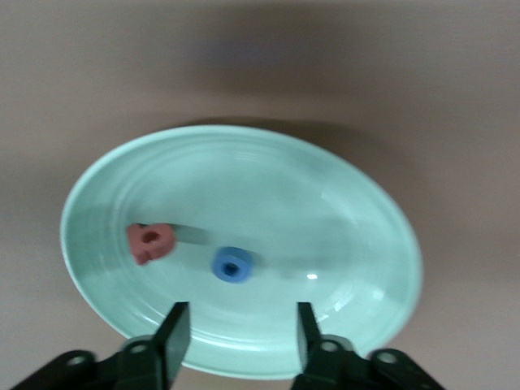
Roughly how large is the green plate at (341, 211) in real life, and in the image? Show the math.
Actual size ≈ 18.9 cm
Edge pixels: (61, 221), (420, 284)
Size in pixels = √((420 − 61)² + (284 − 221)²) = 364 px
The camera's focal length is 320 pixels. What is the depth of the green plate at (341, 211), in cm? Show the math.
Depth = focal length × actual size / size in pixels = 320 × 18.9 / 364 = 16.6 cm
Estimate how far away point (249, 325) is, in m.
0.227
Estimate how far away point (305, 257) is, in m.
0.191
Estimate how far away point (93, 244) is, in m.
0.182
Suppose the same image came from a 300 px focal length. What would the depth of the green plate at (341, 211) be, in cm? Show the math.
Depth = focal length × actual size / size in pixels = 300 × 18.9 / 364 = 15.6 cm
